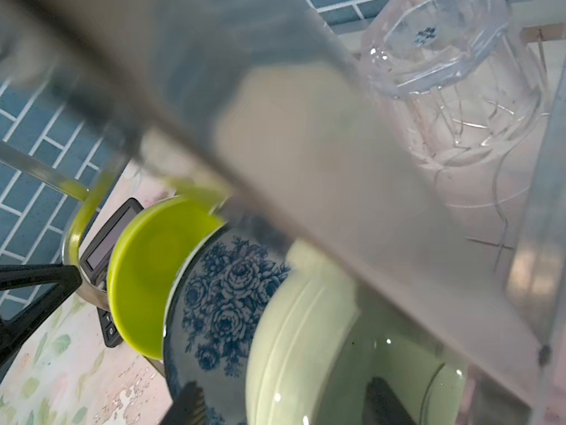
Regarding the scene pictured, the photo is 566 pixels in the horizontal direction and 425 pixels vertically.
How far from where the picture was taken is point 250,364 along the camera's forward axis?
145mm

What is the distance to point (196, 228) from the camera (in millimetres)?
261

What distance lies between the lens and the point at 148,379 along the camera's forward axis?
15.71 inches

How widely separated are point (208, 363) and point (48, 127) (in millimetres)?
607

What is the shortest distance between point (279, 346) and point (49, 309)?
9.52 inches

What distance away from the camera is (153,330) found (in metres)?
0.26

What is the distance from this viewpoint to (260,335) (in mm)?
142

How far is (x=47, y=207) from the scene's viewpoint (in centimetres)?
66.2

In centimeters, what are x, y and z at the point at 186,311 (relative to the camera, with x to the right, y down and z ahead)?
(-5.2, 4.9, 20.5)

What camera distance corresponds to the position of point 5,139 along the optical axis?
0.60 meters

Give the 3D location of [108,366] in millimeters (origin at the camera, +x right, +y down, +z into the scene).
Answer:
(-206, 168, 454)

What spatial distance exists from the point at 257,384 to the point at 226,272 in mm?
89

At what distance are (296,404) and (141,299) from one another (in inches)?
6.53

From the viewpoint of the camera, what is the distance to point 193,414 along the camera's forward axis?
0.09m

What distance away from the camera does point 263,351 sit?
137mm

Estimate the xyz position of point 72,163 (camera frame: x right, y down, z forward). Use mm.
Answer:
(-384, -84, 676)

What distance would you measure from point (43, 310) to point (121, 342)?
0.592 ft
